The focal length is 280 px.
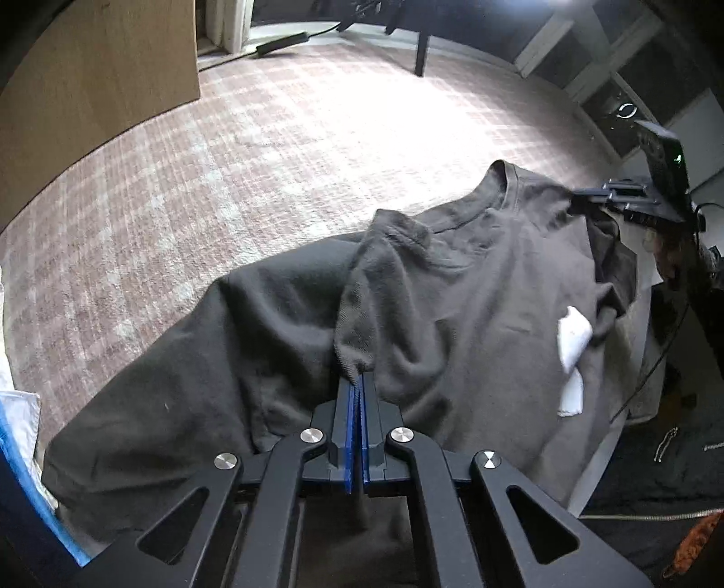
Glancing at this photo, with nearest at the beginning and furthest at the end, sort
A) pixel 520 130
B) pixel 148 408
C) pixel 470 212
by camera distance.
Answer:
pixel 148 408
pixel 470 212
pixel 520 130

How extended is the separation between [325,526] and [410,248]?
179mm

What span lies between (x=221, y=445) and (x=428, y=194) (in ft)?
0.737

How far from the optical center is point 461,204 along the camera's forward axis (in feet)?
0.684

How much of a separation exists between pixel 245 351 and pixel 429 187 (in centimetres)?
18.6

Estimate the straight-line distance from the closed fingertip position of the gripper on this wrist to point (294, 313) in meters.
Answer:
0.045

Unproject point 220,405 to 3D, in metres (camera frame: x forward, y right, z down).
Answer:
(0.118, -0.069, 0.050)

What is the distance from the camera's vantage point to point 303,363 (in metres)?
0.127

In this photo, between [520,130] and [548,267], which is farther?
[520,130]

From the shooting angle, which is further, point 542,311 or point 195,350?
point 542,311

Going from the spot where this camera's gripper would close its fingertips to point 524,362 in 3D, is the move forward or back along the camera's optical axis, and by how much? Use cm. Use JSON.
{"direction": "forward", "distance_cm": 3.3}

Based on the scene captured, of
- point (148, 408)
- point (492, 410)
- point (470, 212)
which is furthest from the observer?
point (470, 212)

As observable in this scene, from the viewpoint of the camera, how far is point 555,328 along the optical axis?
0.180 meters

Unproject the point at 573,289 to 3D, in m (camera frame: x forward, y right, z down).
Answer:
(0.200, 0.197, -0.013)

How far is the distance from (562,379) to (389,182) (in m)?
0.209

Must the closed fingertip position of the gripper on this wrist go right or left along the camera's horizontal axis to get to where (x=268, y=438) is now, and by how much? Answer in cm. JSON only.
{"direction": "left", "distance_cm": 4.5}

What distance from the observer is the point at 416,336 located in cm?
14.7

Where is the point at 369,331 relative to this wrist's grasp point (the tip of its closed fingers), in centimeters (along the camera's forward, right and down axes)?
(0.5, 0.5, -2.1)

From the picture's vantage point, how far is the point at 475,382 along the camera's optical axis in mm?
153

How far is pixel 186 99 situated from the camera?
0.602 feet

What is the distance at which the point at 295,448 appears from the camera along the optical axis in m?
0.069

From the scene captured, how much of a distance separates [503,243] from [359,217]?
0.119 meters

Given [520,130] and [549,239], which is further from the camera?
[520,130]

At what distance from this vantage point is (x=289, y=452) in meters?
0.068

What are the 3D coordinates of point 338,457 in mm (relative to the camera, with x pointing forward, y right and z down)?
(70, -6, 44)

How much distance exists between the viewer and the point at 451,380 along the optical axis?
0.491ft

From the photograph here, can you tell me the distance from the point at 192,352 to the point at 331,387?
74mm
